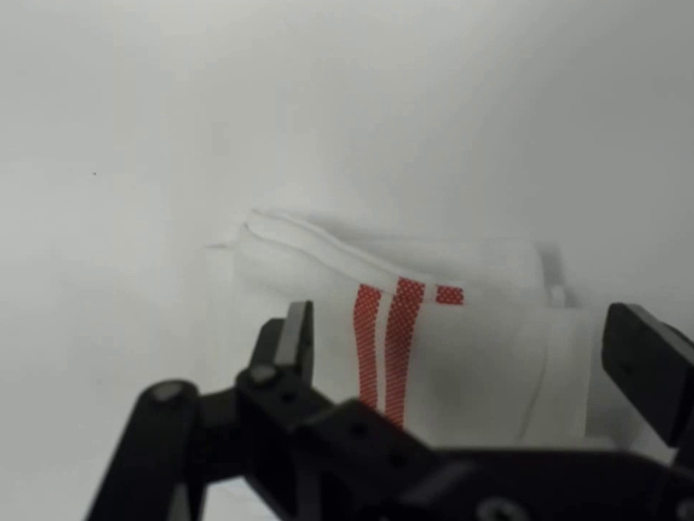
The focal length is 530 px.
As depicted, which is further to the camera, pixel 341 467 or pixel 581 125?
pixel 581 125

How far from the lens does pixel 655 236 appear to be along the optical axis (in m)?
0.21

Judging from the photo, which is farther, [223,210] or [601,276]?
[223,210]

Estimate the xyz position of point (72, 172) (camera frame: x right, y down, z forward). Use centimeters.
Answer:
(-14.2, -4.6, 27.9)

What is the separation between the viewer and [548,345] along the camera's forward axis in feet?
0.70

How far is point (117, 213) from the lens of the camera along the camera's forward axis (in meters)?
0.28

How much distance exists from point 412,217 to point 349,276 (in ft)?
0.13

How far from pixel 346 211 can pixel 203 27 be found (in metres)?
0.10

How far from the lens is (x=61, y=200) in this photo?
285 mm

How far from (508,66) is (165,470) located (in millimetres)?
194

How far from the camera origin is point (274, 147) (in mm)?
248

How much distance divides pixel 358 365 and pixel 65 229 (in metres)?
0.18

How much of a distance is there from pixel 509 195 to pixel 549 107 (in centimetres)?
3.8

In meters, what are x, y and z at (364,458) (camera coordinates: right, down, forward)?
(0.003, 0.032, 0.085)

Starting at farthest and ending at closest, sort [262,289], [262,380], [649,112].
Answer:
1. [262,289]
2. [649,112]
3. [262,380]

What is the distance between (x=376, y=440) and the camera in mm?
89

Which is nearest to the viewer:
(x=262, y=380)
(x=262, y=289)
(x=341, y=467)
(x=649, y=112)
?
(x=341, y=467)

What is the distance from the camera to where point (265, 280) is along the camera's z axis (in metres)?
0.24

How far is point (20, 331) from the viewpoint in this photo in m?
0.32

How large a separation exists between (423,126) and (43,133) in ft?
0.64

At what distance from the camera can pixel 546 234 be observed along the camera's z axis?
22.5cm

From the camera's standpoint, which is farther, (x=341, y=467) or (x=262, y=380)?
(x=262, y=380)

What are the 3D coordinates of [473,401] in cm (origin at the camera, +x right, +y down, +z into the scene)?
(5.3, 5.9, 22.0)
